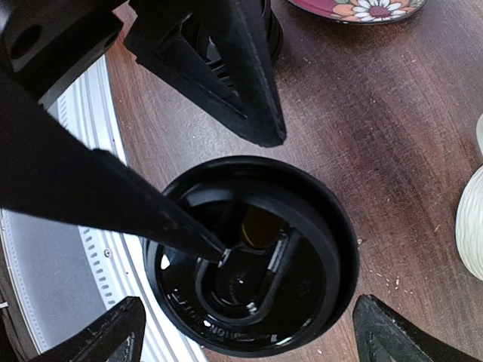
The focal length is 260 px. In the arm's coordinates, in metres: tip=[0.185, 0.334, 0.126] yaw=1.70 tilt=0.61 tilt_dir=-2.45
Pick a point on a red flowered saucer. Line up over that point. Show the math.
Red flowered saucer: at (361, 11)
Spot straight below the gripper: (249, 316)
Offset right in the image: about 0.073 m
Offset up in the image: about 0.206 m
Image right, in the arm's axes = (cos(yaw), sin(yaw)) = (cos(1.70), sin(1.70)) = (-0.129, 0.992)
Image up, in the arm's axes = (-sin(yaw), cos(yaw)) = (-0.992, -0.129)
Move = offset right * image right + offset up * image up = 0.073 * (-0.129, 0.992) + 0.206 * (-0.992, -0.129) = (-0.214, 0.046) m
Target = tip + move = (0.185, 0.334) + (-0.214, 0.046) = (-0.029, 0.380) m
Length of the move = sqrt((-0.214)^2 + 0.046^2) = 0.219 m
Lined up already (within 0.02 m)? 0.219 >= 0.02, so no
